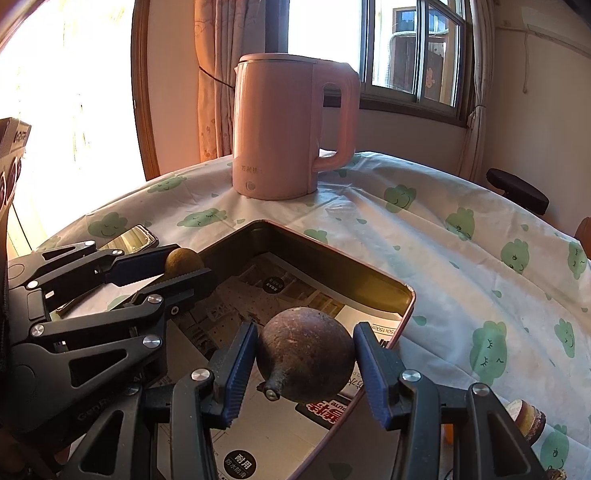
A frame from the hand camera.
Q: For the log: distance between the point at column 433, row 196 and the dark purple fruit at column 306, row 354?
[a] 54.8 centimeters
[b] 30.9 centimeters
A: b
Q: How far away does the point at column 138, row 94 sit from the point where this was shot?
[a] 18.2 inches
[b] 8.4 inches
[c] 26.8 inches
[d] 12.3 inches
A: c
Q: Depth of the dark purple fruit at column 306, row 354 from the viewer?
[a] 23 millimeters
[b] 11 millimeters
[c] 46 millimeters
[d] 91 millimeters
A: d
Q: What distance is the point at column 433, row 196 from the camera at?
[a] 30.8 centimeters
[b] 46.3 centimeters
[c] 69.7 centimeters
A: a
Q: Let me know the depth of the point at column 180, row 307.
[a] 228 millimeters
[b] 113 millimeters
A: b
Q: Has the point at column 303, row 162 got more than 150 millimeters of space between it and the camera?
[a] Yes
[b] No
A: a
